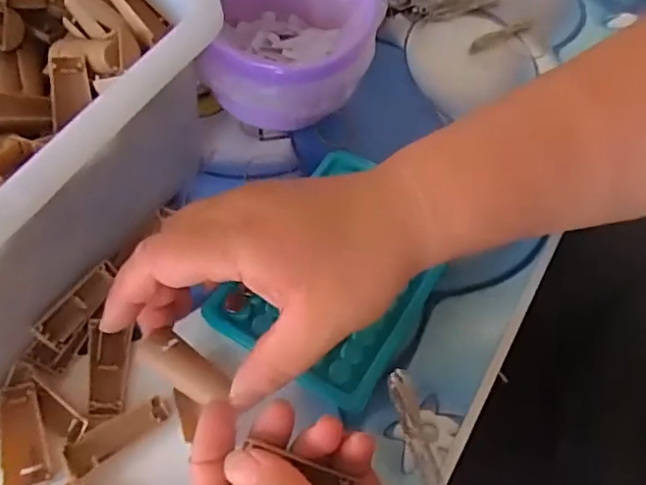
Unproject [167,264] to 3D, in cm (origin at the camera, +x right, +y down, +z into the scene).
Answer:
(-6.0, 0.9, 23.7)

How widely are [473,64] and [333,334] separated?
0.278 meters

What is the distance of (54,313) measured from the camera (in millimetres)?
311

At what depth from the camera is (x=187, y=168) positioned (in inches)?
15.15

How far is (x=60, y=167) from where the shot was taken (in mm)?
250

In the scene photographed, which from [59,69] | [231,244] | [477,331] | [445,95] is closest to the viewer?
[231,244]

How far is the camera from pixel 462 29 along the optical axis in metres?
0.452

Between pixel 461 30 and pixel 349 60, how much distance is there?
0.163 m

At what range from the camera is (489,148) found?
264mm

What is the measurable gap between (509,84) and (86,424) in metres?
0.352

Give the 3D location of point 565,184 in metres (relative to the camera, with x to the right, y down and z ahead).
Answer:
(0.113, -0.027, 0.269)

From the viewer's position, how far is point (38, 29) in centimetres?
33.0

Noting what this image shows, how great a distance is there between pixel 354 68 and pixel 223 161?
107 mm

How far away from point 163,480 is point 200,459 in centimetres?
5.9

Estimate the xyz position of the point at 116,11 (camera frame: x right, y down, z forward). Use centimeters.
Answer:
(-10.4, -11.8, 30.6)

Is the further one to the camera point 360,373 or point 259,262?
point 360,373

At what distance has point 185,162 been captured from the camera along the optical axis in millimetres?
386

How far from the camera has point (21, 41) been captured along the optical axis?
325 mm

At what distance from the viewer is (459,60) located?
1.439 feet

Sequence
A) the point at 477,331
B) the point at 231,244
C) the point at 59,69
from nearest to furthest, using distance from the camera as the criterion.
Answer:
the point at 231,244 < the point at 59,69 < the point at 477,331

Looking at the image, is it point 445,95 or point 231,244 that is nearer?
point 231,244

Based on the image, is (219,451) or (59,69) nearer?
(219,451)

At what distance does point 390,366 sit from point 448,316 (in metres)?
0.047
